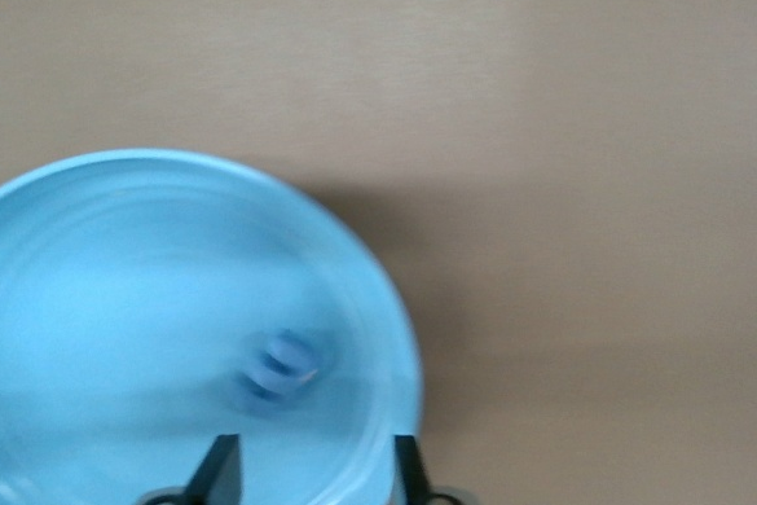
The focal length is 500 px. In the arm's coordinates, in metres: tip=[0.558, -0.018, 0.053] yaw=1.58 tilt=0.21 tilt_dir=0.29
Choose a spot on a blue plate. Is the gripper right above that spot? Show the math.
Blue plate: at (84, 343)
Going straight down, the gripper lands at: (315, 382)
Offset right in the image: about -0.094 m
Offset up in the image: about 0.021 m
Image right, in the arm's axes = (cos(yaw), sin(yaw)) = (cos(1.58), sin(1.58)) = (-0.009, 1.000)
Image up, in the arm's axes = (-sin(yaw), cos(yaw)) = (-1.000, -0.009)
Move = offset right * image right + offset up * image up = -0.094 * (-0.009, 1.000) + 0.021 * (-1.000, -0.009) = (-0.020, -0.094) m
New position = tip + move = (0.558, -0.018) + (-0.020, -0.094) = (0.538, -0.112) m
Distance to move = sqrt((-0.020)^2 + (-0.094)^2) = 0.096 m
Lined up (within 0.02 m)? 0.096 >= 0.02, so no
